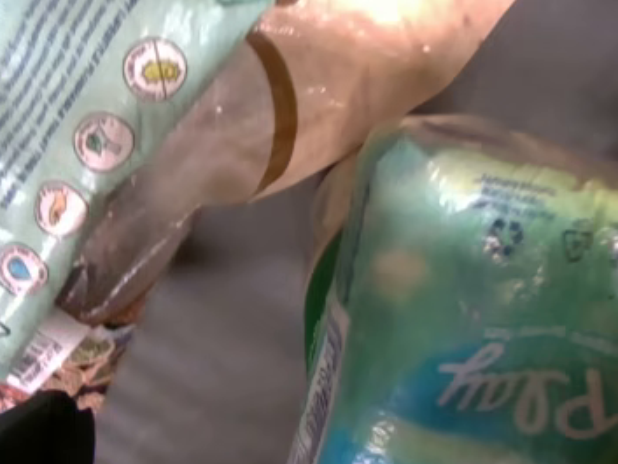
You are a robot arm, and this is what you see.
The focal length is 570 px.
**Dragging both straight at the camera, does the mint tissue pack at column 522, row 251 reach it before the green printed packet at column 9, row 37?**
yes

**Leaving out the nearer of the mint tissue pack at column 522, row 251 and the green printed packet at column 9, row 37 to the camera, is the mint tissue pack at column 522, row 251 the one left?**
no

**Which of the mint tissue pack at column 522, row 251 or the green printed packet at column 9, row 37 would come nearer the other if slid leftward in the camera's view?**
the mint tissue pack

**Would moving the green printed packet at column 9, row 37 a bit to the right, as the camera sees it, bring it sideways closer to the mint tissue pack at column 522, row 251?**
yes

